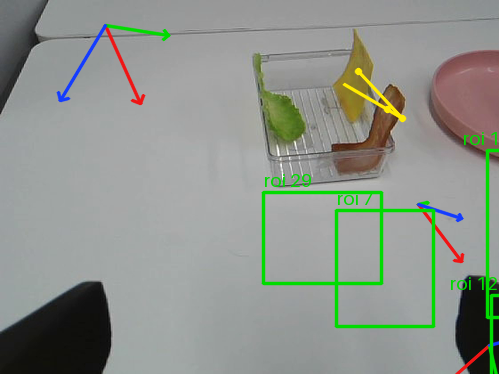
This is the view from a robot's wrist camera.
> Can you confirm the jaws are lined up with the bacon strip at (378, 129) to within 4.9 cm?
no
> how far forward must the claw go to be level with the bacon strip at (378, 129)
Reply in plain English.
36.5 cm in the pointing direction.
